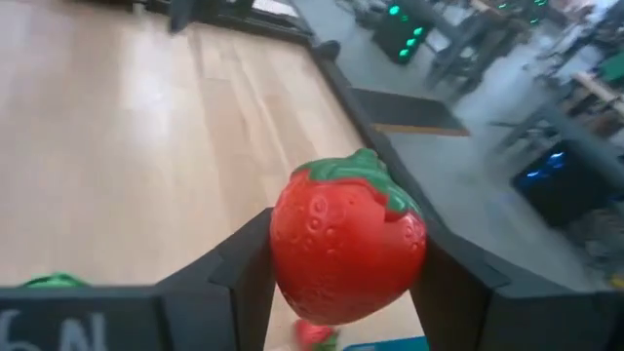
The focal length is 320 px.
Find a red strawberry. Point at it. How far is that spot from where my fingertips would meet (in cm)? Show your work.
Where the fingertips would meet: pixel (341, 226), depth: about 10.9 cm
Red strawberry: pixel (346, 247), depth: about 7.6 cm
Forward = object depth - fingertip depth = 7.6 - 10.9 = -3.3 cm
Right of the fingertips: about -0.2 cm
Down from the fingertips: about -0.1 cm
Distance = sqrt(forward^2 + right^2 + down^2) = sqrt((-3.3)^2 + (-0.2)^2 + (-0.1)^2) = 3.3 cm
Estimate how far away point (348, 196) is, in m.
0.079
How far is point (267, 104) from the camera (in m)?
0.487
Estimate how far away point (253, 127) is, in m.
0.439
